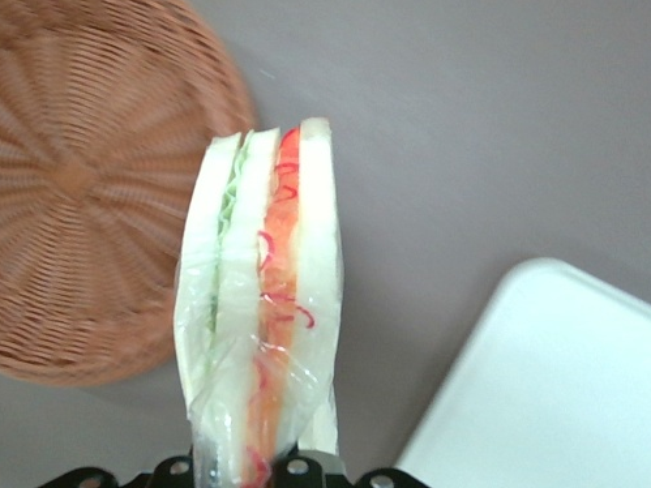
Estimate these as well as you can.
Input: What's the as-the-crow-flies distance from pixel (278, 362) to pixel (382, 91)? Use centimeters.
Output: 28.5 cm
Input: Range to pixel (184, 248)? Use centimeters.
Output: 14.9 cm
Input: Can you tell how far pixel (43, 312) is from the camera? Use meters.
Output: 0.379 m
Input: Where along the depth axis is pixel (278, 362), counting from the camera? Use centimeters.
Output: 12.9 cm
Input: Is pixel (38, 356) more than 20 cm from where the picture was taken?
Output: yes
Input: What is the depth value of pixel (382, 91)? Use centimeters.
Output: 37.2 cm
